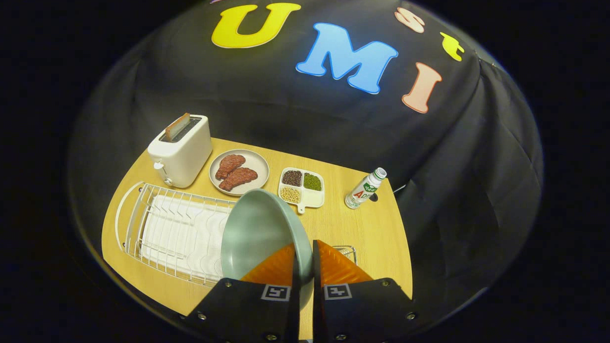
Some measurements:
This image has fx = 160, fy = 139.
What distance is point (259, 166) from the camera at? About 55.4 centimeters
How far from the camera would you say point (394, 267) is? About 39.5 centimeters
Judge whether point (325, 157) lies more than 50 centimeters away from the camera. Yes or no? Yes
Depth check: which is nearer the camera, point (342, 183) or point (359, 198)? Point (359, 198)
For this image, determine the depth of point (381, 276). About 36.5 centimeters
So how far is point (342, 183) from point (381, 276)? About 42.3 centimeters
